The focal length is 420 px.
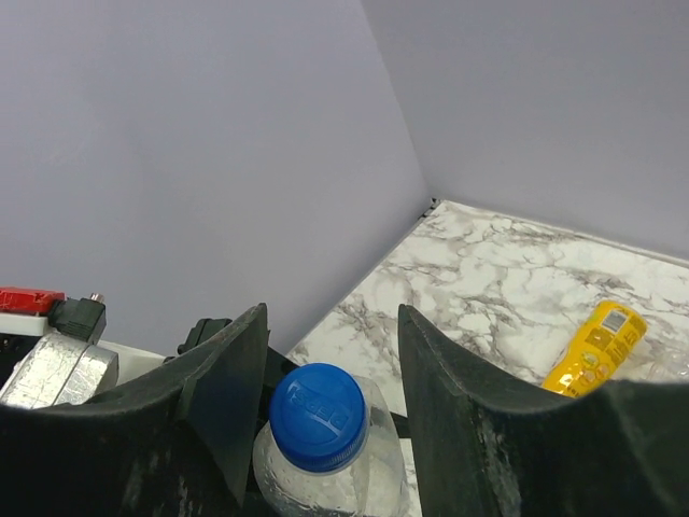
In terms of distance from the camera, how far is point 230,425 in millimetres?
102

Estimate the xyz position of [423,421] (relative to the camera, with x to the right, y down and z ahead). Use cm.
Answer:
(1.7, 3.6, 9.5)

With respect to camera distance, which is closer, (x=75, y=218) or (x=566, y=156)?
(x=75, y=218)

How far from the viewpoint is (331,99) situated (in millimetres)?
770

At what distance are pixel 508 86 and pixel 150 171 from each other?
57.1 centimetres

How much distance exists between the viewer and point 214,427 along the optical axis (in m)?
0.09

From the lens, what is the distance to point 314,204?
816 mm

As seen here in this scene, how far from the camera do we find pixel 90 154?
1.823 ft

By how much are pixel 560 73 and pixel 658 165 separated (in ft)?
0.62

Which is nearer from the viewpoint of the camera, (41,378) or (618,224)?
(41,378)

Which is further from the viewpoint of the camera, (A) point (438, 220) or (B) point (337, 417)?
(A) point (438, 220)

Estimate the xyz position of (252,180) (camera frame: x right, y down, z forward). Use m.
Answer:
(-0.162, -0.138, 0.718)

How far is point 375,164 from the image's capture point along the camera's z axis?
34.87 inches

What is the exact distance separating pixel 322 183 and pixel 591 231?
0.50 m

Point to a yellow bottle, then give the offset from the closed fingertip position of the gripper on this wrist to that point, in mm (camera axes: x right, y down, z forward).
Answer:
[598, 347], offset (334, 93, 399)

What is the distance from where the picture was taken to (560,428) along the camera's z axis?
39 millimetres

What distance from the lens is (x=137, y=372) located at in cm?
17.8

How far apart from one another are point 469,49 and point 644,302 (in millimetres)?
480
